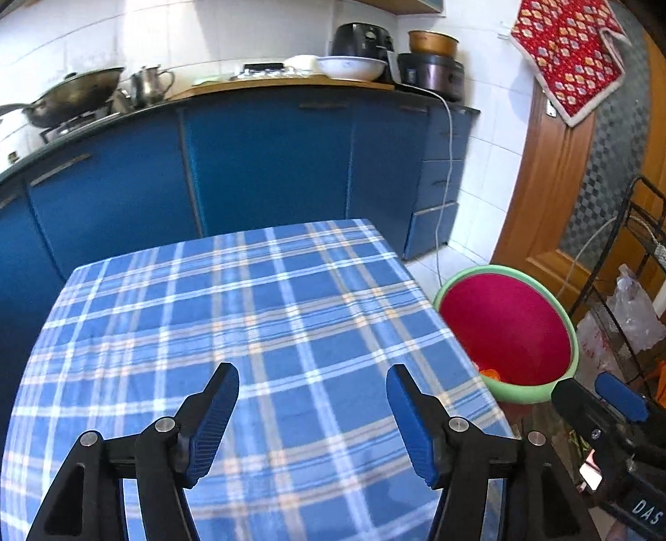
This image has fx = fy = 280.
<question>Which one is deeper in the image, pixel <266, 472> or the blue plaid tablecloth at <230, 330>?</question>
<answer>blue plaid tablecloth at <230, 330></answer>
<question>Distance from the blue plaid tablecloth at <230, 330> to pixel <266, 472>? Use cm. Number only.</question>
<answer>15.7</answer>
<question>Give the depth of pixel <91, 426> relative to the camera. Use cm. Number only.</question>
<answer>16.7</answer>
